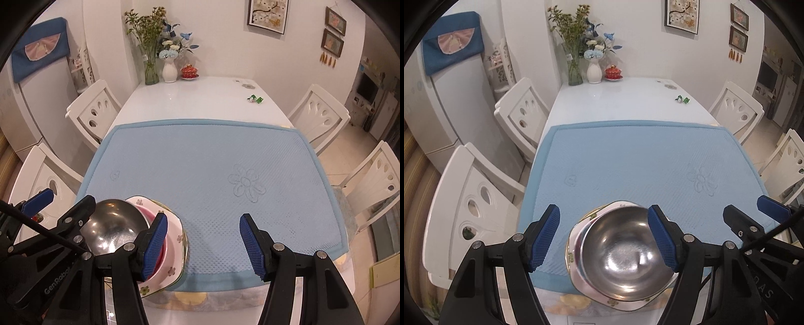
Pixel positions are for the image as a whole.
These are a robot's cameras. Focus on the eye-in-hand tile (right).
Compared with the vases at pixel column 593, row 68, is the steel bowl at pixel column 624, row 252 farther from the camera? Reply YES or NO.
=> NO.
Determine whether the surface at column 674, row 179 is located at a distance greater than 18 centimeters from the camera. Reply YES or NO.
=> YES.
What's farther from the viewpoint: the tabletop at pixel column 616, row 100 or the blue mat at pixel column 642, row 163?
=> tabletop
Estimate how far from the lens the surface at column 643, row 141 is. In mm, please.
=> 443
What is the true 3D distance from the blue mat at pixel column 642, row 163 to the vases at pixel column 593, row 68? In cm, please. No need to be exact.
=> 66
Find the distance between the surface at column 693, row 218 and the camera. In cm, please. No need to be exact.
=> 28
